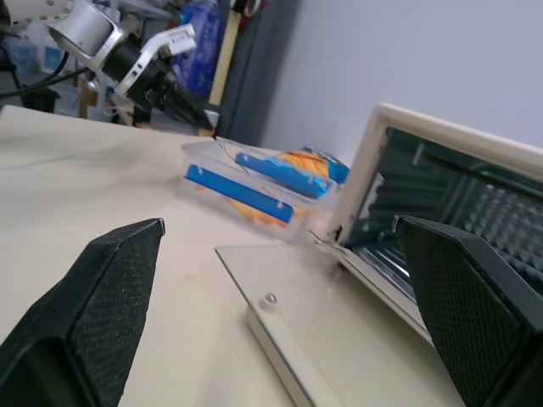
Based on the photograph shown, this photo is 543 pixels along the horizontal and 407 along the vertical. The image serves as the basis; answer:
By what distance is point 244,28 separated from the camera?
3.552ft

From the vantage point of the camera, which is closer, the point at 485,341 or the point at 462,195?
the point at 485,341

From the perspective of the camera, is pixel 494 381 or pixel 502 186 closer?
pixel 494 381

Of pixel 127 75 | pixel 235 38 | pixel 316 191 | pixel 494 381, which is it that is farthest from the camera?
pixel 235 38

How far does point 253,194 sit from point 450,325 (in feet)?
1.121

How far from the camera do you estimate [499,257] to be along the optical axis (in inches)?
2.70

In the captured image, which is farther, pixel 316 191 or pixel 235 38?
pixel 235 38

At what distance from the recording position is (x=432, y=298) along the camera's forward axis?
8.1cm

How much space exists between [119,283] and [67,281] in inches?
0.42

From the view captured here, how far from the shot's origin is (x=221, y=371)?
0.726 feet

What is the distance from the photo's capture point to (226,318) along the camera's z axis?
0.268 m

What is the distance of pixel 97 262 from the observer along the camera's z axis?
0.223 ft

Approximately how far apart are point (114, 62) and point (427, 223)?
0.400m

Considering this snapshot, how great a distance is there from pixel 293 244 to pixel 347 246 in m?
0.074

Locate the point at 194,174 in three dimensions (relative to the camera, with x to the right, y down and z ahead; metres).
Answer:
(-0.091, -0.036, 0.425)

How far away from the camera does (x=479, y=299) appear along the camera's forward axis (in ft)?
0.211

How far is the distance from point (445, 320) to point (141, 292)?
0.072 meters

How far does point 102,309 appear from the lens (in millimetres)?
64

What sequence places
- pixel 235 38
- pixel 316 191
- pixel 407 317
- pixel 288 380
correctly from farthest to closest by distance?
pixel 235 38 > pixel 316 191 > pixel 407 317 > pixel 288 380

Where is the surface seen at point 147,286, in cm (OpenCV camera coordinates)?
(-3.1, 2.2, 8.8)

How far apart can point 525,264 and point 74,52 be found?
57.7 cm

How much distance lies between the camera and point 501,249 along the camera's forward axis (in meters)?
0.416

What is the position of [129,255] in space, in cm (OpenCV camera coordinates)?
(-3.2, 1.2, 7.8)
